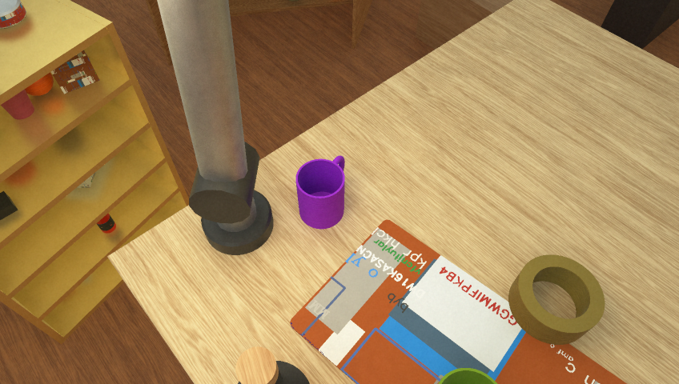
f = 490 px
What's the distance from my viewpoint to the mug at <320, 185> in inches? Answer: 31.6 in
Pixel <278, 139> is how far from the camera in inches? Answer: 75.1 in
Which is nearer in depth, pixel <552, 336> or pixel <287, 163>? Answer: pixel <552, 336>
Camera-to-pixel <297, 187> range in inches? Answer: 28.6 in
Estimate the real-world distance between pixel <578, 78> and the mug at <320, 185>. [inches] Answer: 23.0 in
